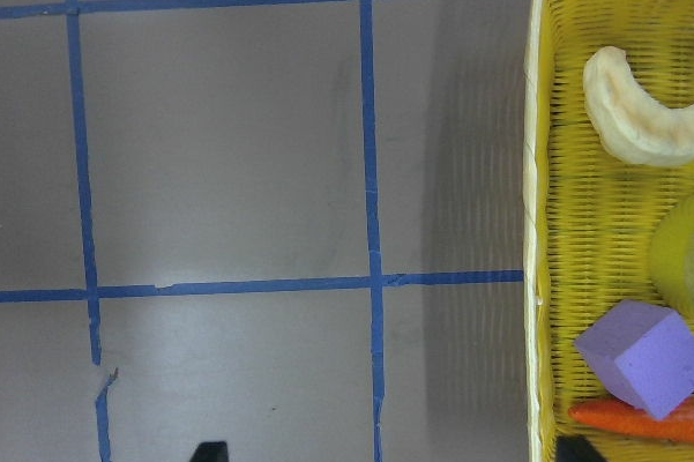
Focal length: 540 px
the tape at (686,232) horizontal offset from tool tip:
right 24.3 cm
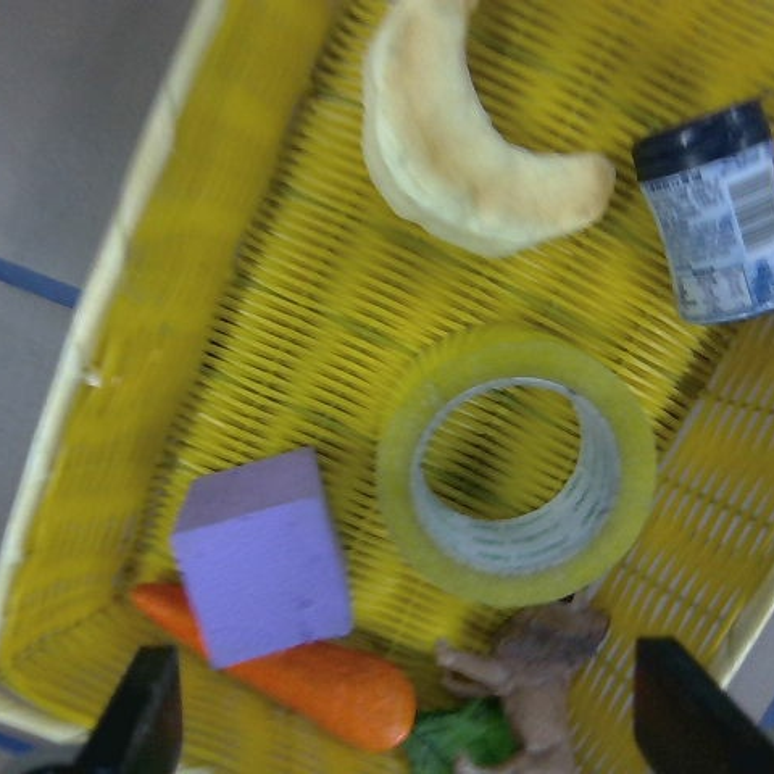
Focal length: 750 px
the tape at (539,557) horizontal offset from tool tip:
right 6.8 cm
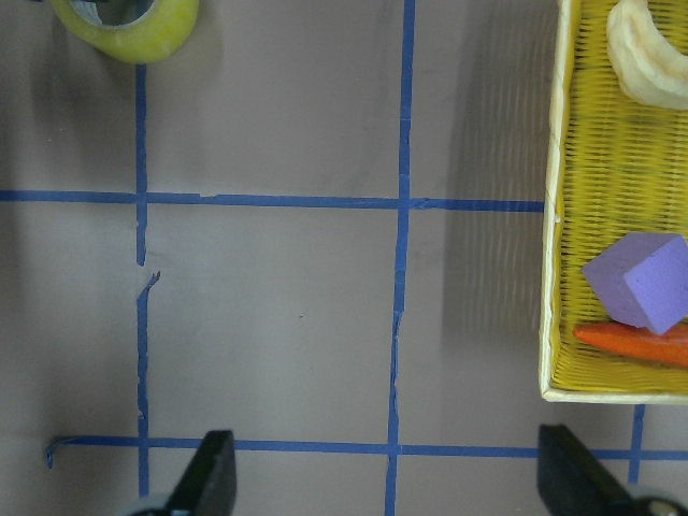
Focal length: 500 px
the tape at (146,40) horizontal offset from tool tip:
left 18.0 cm
